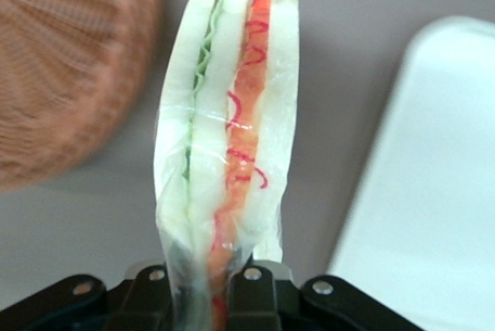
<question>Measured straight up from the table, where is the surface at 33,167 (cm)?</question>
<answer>Its height is 6 centimeters.</answer>
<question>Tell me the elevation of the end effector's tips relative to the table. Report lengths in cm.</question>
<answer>I'd estimate 16 centimeters.</answer>
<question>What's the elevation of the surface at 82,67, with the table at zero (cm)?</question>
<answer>It's 2 centimeters up.</answer>
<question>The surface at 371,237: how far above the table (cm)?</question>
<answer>Its height is 0 centimeters.</answer>
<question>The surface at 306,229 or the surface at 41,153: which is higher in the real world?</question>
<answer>The surface at 41,153 is higher.</answer>
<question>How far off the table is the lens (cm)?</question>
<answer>The camera is at 30 centimeters.</answer>
